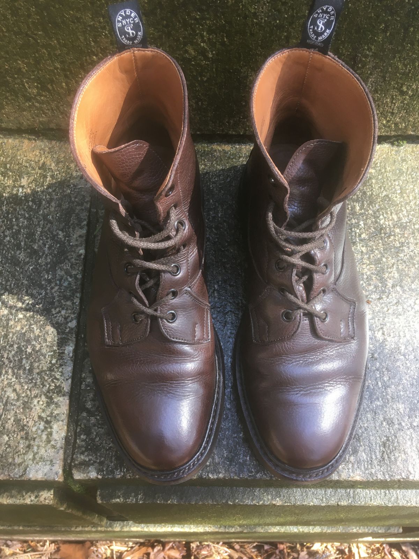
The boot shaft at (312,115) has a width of 10.3 centimeters.
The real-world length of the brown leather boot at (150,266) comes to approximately 28.6 centimeters.
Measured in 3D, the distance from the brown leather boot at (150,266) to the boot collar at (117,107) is 11.3 centimeters.
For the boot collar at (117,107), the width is 10.3 centimeters.
